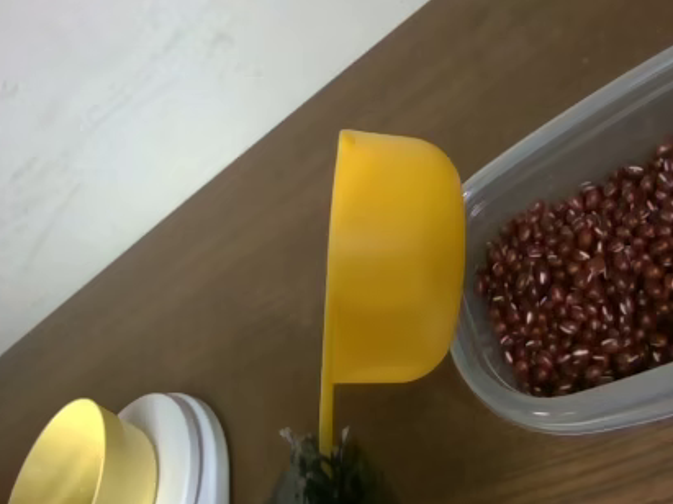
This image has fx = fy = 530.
- How far away does the surface at (182, 138) sit from the point where this was shot? No need to be exact. Answer in a sentence.
- The surface at (182, 138) sits about 54 cm away.
- How far is the surface at (590, 51) from me, looking through this camera? No need to be exact. Answer in a sentence.
- The depth is 32 cm.
- depth of the surface at (357, 293)
No need to be exact. Answer in a sentence.
- That's 10 cm.
- Who is nearer to the camera, the surface at (275, 382) or the surface at (501, 300)? Answer in a sentence.
- The surface at (501, 300) is closest.
- Please give distance of the surface at (357, 293) from the surface at (182, 138). No need to be exact. Tell me briefly.
- Straight line: 49 cm.
- How far is the surface at (275, 382) away from the surface at (590, 51)? No need to be exact. Answer in a sentence.
- They're about 29 cm apart.
